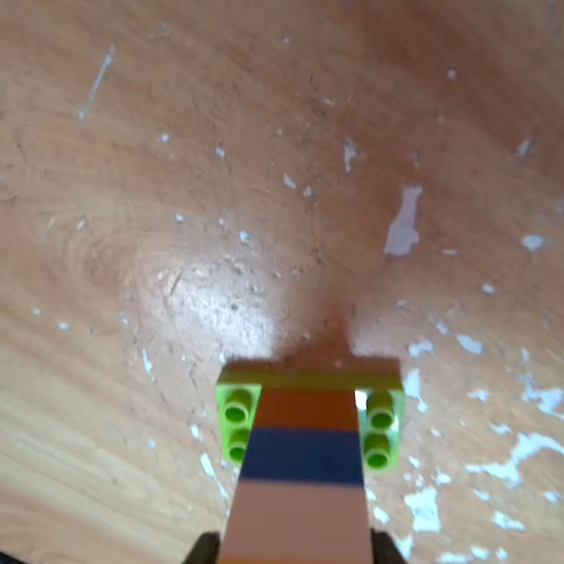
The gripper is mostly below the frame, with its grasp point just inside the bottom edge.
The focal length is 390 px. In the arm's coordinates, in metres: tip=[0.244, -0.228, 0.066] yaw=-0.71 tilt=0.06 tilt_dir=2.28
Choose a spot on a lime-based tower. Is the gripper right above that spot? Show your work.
Lime-based tower: at (301, 456)
Spot straight below the gripper: (295, 403)
Gap right in the image ≈ 0.002 m
Gap up in the image ≈ 0.013 m, after correcting for the viewing angle (in raw pixels, the point is below the landing spot)
Image right, in the arm's axes = (cos(yaw), sin(yaw)) = (cos(-0.71), sin(-0.71)) = (0.758, -0.652)
Image up, in the arm's axes = (-sin(yaw), cos(yaw)) = (0.652, 0.758)
Move = gap right · image right + gap up · image up = 0.002 · (0.758, -0.652) + 0.013 · (0.652, 0.758) = (0.010, 0.009) m
Target = tip + move = (0.244, -0.228) + (0.010, 0.009) = (0.254, -0.219) m
Distance to move = √(0.010² + 0.009²) = 0.013 m
Lined up (within 0.02 m)? 0.013 < 0.02, so yes
